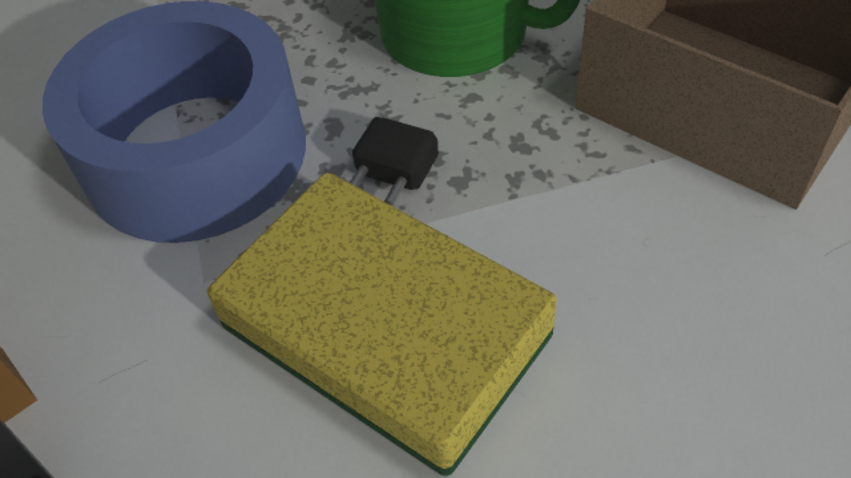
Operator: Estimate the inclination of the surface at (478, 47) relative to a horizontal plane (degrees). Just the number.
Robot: 88
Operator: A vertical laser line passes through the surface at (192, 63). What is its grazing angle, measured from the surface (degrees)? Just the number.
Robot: 0
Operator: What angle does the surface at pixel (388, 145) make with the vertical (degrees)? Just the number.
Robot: 90
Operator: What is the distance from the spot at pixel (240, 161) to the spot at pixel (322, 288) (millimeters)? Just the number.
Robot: 70
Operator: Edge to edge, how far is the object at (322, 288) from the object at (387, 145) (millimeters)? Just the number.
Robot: 5
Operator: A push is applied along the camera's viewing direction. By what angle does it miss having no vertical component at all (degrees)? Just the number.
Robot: 53
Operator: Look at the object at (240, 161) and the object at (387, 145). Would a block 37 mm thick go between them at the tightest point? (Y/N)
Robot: N
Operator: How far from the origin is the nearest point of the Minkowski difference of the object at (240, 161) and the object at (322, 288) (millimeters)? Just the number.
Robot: 24
